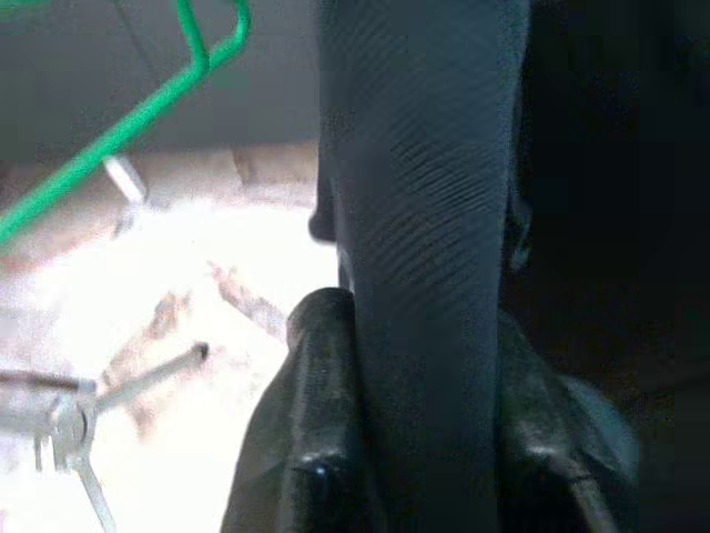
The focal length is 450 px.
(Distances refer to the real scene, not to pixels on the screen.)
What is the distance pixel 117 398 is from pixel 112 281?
1.456 ft

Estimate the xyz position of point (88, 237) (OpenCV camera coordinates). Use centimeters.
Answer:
(-65.0, -7.3, 106.5)

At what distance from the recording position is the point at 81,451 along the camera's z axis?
0.504 metres

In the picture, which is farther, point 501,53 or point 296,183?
point 296,183

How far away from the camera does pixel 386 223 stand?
0.199 feet

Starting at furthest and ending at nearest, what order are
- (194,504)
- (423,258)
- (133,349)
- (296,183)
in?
1. (296,183)
2. (133,349)
3. (194,504)
4. (423,258)

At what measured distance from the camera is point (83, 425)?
0.516 m

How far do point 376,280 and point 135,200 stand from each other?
47.07 inches

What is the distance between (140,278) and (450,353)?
1.048m

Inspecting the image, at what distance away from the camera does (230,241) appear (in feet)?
3.349

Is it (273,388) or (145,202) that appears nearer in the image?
(273,388)

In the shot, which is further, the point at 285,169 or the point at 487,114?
the point at 285,169

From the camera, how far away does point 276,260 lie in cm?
97.9

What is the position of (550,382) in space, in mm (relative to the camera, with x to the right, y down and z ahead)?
(27, 16, 62)

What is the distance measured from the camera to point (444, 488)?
59 millimetres

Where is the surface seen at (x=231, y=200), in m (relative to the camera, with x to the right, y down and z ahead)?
(-0.314, -0.164, 1.093)

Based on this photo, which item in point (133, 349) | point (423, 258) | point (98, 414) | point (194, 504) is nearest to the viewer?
point (423, 258)

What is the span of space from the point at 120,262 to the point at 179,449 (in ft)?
1.522

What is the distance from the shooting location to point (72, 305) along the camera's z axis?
3.134 ft

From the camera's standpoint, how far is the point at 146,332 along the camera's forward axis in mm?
904

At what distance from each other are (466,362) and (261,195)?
1083 millimetres

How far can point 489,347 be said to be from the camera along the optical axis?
61 mm
